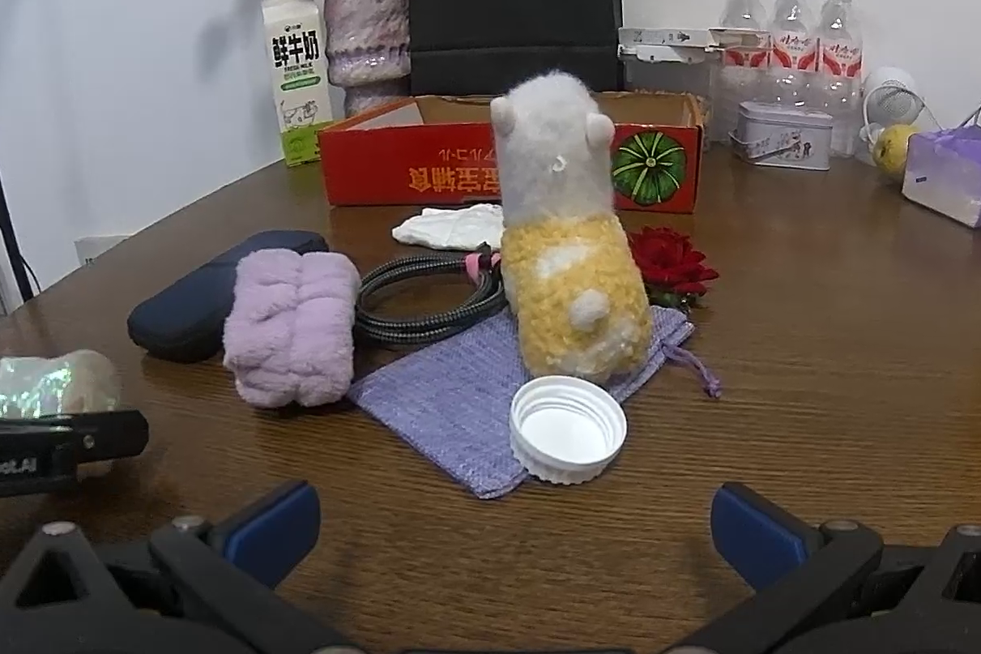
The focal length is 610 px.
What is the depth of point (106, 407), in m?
0.205
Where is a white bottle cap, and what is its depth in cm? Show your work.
Position in the image: (567, 426)
Edges: (510, 430), (626, 430)
Size in pixels = 626 - 510 = 116 px
Actual size ≈ 4.1 cm
Distance = focal length · actual size / size in pixels = 610 · 4.1 / 116 = 21.6 cm
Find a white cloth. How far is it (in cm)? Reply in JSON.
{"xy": [473, 225], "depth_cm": 41.5}
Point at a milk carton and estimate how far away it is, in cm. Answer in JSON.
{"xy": [293, 20], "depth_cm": 63.7}
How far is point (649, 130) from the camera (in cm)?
42.7
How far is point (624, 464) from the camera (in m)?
0.214
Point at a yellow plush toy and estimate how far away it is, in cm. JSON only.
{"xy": [577, 291], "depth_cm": 21.7}
